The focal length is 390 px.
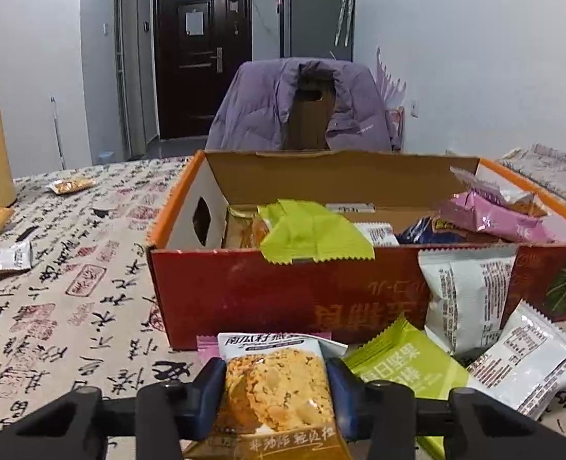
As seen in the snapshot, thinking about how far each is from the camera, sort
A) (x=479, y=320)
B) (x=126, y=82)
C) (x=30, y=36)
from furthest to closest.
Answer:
(x=126, y=82), (x=30, y=36), (x=479, y=320)

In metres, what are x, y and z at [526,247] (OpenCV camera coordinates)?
(0.150, 0.007, 0.203)

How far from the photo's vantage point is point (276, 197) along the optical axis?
1.382 ft

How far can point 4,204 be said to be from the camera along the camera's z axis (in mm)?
467

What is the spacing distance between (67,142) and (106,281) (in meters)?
2.635

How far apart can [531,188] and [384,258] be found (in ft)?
0.781

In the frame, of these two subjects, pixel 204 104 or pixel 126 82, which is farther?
pixel 204 104

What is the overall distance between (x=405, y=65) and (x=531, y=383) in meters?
2.109

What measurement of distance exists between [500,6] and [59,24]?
2.582 m

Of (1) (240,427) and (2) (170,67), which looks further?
(2) (170,67)

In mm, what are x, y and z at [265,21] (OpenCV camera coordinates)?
(-203, -2544, 4185)

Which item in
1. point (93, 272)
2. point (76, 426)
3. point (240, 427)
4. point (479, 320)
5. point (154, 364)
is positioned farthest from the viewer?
point (93, 272)

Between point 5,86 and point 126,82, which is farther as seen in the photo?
point 126,82

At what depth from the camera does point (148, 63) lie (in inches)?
159.39

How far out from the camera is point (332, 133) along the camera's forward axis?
3.915 ft

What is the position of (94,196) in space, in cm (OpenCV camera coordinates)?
(-25.9, -5.2, 48.6)

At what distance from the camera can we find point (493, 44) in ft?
3.722

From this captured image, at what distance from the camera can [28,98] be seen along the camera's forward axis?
7.272 feet

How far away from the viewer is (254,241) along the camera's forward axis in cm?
30.9

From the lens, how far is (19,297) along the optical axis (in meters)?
0.267

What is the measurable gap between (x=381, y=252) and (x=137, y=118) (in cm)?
401.6

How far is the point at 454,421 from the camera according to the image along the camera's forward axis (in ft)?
0.261

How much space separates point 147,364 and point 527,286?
249mm
